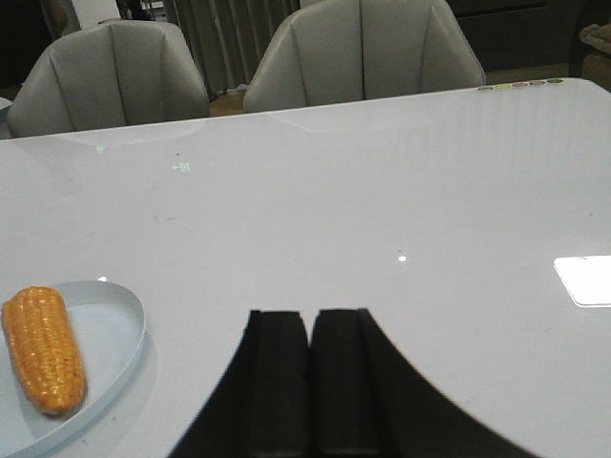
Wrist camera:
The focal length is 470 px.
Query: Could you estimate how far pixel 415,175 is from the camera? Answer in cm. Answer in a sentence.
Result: Seen from the camera, pixel 415,175 lies at a depth of 56.9 cm.
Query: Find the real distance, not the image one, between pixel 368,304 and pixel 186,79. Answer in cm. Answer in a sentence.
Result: Between pixel 368,304 and pixel 186,79, the distance is 85.4 cm.
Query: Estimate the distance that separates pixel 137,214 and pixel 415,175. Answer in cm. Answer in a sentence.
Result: The distance of pixel 137,214 from pixel 415,175 is about 34.3 cm.
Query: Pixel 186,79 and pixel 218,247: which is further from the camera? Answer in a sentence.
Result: For pixel 186,79 versus pixel 218,247, the deeper object is pixel 186,79.
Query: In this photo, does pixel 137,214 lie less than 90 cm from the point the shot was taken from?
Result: yes
